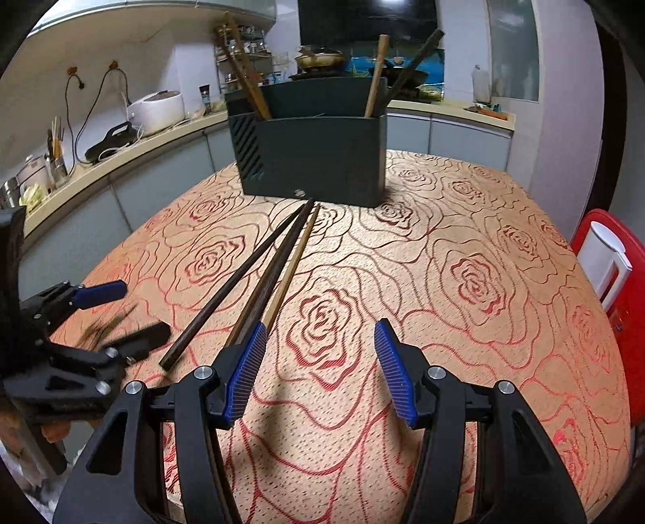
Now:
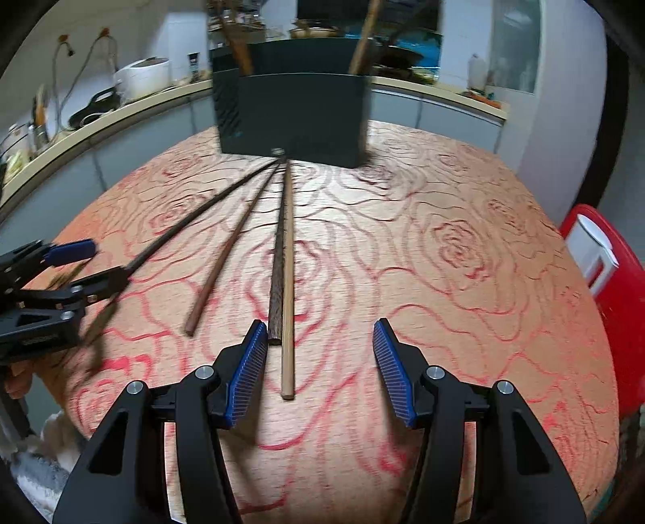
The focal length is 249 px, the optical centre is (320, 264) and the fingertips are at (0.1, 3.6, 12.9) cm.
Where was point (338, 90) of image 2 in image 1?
[354, 133]
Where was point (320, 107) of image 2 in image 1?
[339, 150]
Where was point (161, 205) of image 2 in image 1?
[193, 252]
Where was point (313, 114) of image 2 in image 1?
[332, 157]
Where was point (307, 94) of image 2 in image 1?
[325, 139]
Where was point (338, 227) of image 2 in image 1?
[364, 273]
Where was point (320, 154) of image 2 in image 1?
[342, 195]
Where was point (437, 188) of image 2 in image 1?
[454, 221]
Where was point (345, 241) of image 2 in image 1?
[372, 287]
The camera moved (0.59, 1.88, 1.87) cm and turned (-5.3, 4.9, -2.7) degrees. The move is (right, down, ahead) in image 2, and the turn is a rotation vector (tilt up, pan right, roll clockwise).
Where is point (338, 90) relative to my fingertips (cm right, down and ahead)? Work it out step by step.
Match in image 1: (354, 133)
Lens distortion: too large to triangulate
Depth by eye ≈ 21.4 cm
Right of the camera ≈ 1.9 cm
Down from the camera ≈ -18.4 cm
From the fingertips = (right, down, depth) - fingertips = (1.9, -18.4, 21.4) - (0.1, 3.6, 12.9) = (1.8, -22.0, 8.5) cm
Between the fingers? no
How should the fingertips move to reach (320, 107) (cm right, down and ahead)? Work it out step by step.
Match in image 1: (339, 150)
Lens distortion: too large to triangulate
Depth by eye ≈ 23.5 cm
Right of the camera ≈ 0.0 cm
Down from the camera ≈ -17.4 cm
From the fingertips = (right, down, depth) - fingertips = (0.0, -17.4, 23.5) - (0.1, 3.6, 12.9) = (-0.1, -21.0, 10.6) cm
Between the fingers? no
